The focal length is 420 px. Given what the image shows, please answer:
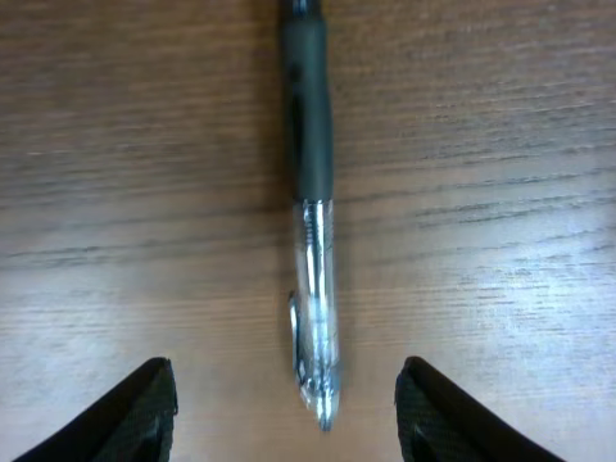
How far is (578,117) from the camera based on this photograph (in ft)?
0.350

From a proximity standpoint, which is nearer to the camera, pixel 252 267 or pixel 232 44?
pixel 232 44

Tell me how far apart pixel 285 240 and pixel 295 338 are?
3.4cm

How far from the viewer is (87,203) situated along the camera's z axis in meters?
0.109

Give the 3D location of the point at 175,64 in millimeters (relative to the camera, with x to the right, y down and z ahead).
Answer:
(-31, -38, 95)

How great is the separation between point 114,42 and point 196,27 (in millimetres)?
19

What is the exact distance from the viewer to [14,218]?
0.109 m

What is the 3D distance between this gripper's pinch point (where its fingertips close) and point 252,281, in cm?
3.6

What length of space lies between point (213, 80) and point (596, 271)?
12.4 centimetres

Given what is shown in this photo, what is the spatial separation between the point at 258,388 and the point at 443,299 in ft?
0.225

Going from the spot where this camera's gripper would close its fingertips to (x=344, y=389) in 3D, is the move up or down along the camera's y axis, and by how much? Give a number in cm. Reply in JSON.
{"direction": "down", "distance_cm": 2.1}

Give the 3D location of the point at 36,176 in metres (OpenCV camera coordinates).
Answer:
(-0.070, -0.014, 0.105)

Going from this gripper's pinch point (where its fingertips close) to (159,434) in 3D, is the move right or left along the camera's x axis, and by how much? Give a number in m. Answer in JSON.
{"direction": "left", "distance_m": 0.026}

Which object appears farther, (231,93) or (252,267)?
(252,267)

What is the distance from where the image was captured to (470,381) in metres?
0.147

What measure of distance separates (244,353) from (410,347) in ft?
0.178

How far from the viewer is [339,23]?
3.69 inches

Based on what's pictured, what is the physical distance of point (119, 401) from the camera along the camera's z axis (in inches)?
2.76

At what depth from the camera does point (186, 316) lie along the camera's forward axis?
127 millimetres

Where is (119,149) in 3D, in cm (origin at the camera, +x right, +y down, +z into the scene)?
(-4.7, -2.1, 10.3)

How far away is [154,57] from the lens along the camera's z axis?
0.094 metres

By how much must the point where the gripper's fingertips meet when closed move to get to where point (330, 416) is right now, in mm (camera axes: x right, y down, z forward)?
(12, 30, 48)

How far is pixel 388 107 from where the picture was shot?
4.04 inches

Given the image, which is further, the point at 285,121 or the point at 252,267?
the point at 252,267
